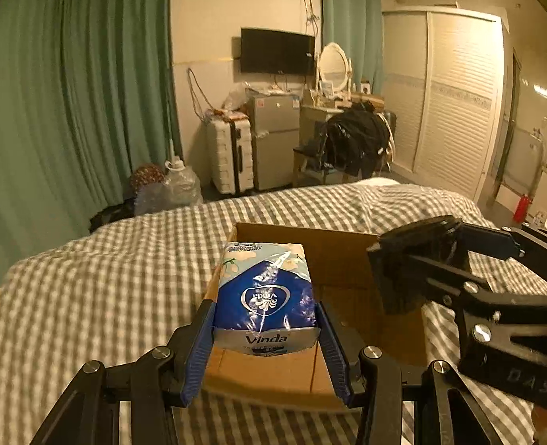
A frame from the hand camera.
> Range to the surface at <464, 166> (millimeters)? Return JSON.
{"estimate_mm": 1754}
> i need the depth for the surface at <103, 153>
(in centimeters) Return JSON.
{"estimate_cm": 164.7}
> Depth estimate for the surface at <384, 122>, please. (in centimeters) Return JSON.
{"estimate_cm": 130.0}
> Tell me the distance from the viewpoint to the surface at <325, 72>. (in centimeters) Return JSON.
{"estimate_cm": 206.2}
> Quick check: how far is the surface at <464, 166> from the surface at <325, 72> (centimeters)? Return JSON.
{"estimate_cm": 160.2}
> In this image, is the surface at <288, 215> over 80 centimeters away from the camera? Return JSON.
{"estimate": false}
